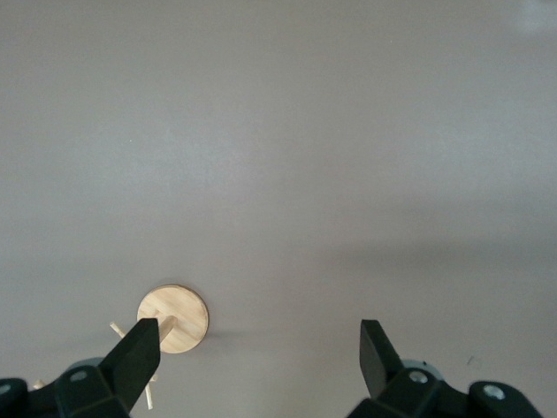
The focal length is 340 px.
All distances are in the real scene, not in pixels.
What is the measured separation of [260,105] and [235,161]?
0.351ft

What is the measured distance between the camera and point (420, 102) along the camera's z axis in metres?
0.59

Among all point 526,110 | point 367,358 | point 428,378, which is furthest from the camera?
point 526,110

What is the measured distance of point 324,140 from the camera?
1.980 ft

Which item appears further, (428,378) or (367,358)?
(367,358)

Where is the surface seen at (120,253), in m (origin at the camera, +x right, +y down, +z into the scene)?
(-0.296, 0.083, 0.642)

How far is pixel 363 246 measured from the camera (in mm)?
617

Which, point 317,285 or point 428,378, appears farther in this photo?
point 317,285

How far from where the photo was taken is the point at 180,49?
1.973 ft

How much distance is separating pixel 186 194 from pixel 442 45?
0.51m

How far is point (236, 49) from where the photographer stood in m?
0.60

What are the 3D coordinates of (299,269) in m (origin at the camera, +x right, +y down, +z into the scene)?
(0.038, 0.112, 0.627)

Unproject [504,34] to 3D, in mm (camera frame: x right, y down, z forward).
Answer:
(381, -294, 572)

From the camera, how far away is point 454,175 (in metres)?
0.60

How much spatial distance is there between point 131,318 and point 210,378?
19.2cm

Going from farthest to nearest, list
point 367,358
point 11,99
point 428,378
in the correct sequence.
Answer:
point 11,99 → point 367,358 → point 428,378

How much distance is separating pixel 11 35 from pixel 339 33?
581 millimetres

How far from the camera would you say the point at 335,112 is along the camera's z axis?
598 mm

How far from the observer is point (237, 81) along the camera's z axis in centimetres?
60.2

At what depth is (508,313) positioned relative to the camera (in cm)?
61.4

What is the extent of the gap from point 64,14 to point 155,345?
689 millimetres

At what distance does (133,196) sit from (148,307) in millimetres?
207
